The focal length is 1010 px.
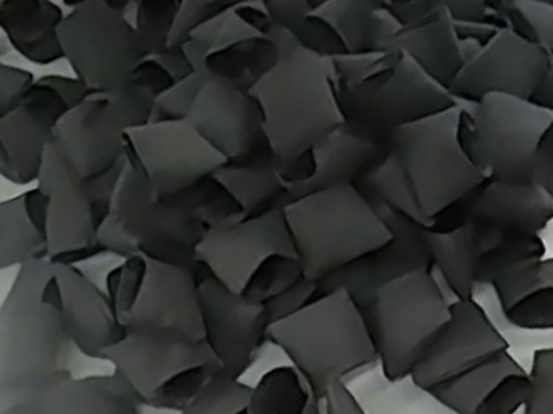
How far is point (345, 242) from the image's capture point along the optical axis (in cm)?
46.1

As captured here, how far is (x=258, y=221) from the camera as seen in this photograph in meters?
0.465

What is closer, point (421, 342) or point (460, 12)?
point (421, 342)

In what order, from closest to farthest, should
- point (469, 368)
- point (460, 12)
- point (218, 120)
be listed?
point (469, 368), point (218, 120), point (460, 12)

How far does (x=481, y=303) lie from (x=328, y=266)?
0.078 meters

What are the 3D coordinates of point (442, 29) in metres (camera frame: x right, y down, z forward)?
(0.083, -0.088, 0.504)

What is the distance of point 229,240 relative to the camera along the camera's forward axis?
45.7 cm

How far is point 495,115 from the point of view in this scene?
460 millimetres

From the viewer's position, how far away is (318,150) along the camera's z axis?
17.88 inches

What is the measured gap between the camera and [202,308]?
46.9 cm

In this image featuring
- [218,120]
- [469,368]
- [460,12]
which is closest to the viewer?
[469,368]

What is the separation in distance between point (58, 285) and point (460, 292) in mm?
191

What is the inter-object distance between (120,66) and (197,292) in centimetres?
16.5

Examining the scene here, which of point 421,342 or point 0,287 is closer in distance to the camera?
point 421,342

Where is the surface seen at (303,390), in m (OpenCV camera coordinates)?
(0.012, 0.079, 0.435)

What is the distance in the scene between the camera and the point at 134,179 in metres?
0.467

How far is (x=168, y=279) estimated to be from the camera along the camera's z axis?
45.3 centimetres

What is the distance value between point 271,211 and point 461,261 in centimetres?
9.2

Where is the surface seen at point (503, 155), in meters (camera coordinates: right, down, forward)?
(0.103, -0.023, 0.458)

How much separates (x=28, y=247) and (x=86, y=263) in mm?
31

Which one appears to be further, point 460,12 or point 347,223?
point 460,12

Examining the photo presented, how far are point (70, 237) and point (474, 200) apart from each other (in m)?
0.198

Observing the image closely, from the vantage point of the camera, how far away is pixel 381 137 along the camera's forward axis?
48.1 centimetres
